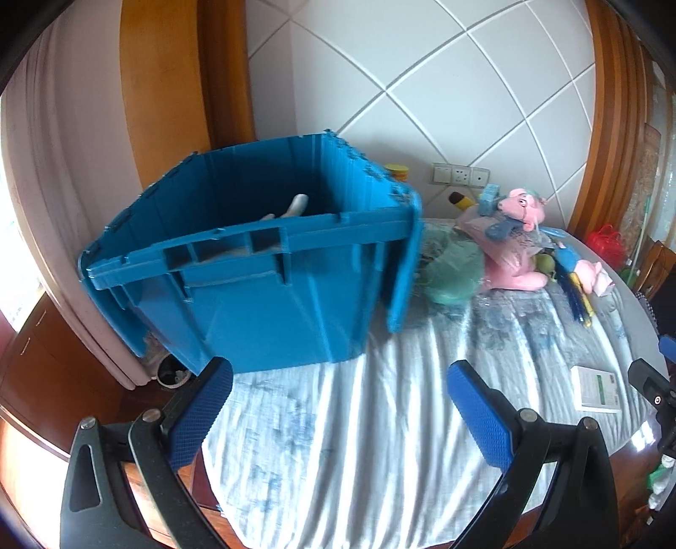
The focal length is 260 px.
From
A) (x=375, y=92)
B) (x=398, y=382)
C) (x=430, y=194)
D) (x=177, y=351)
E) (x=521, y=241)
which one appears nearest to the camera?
(x=177, y=351)

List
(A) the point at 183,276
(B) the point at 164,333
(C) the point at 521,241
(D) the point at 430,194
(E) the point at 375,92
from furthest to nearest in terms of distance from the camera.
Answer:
(D) the point at 430,194
(E) the point at 375,92
(C) the point at 521,241
(B) the point at 164,333
(A) the point at 183,276

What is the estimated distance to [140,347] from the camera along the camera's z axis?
0.994 feet

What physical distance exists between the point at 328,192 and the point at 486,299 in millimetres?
484

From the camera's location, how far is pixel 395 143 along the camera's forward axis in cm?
79.4

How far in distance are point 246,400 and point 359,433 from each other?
0.648 feet

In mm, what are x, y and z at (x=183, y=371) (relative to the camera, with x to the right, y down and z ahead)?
(-758, 422, 1070)

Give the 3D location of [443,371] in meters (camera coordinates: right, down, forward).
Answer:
(0.192, 0.155, 0.423)

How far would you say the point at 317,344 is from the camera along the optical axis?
0.398 metres

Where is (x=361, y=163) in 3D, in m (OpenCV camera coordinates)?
(0.037, -0.188, 0.365)

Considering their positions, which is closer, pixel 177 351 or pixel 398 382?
pixel 177 351

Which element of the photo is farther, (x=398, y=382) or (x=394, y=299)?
(x=398, y=382)

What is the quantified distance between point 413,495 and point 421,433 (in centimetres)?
10.5

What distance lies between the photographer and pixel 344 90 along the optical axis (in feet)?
2.183

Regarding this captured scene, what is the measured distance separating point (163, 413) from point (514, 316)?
646 millimetres

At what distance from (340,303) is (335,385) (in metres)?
0.170

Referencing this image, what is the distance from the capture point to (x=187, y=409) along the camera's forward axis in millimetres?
71

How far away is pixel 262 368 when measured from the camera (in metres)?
0.429

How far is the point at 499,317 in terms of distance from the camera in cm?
50.8

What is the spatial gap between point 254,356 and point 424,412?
0.961 feet

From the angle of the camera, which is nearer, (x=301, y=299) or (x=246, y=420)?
(x=301, y=299)

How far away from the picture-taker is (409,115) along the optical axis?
72.2 cm

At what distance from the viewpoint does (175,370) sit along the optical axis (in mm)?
1049
